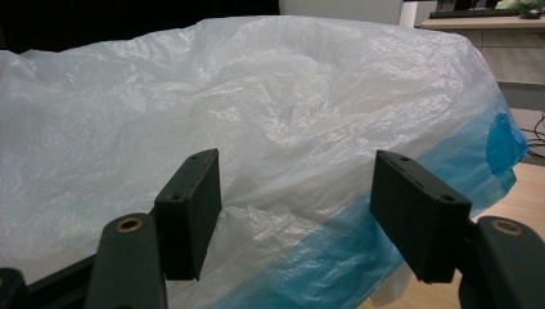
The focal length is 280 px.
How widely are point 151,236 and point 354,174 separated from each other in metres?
0.093

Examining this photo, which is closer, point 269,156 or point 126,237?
point 126,237

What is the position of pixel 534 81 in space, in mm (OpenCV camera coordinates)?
(2383, -656, 2527)

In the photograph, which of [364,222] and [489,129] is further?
[489,129]

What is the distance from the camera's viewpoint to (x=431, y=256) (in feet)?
0.238

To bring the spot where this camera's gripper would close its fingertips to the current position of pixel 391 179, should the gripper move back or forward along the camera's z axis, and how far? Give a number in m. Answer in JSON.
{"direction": "back", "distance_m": 0.021}

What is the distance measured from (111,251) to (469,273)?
0.264 ft

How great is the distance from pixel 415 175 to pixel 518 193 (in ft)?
1.450

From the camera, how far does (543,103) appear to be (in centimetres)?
144.8

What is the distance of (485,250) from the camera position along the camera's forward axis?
0.197 ft

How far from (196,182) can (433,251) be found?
0.066 meters

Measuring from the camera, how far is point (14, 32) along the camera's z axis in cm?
87.7

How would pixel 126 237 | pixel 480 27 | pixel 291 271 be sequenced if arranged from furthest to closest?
pixel 480 27 → pixel 291 271 → pixel 126 237

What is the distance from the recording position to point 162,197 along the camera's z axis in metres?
0.070

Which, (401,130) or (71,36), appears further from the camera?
(71,36)

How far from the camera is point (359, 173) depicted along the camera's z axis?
128 mm

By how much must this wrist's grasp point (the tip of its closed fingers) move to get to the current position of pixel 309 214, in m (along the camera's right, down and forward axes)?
(0.007, 0.019, 0.004)

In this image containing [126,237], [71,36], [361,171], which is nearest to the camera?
[126,237]

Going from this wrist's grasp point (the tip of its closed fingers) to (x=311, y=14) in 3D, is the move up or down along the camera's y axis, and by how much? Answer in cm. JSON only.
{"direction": "up", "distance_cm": 86.3}

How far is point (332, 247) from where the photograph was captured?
0.105 m

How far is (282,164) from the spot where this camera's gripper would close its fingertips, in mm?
24

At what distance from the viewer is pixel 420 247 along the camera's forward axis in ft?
0.248

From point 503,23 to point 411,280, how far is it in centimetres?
135.7

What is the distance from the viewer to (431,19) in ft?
4.586

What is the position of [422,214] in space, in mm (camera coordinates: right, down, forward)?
(41, 16, 76)

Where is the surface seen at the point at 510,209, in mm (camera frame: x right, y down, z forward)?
(318, 73, 369)
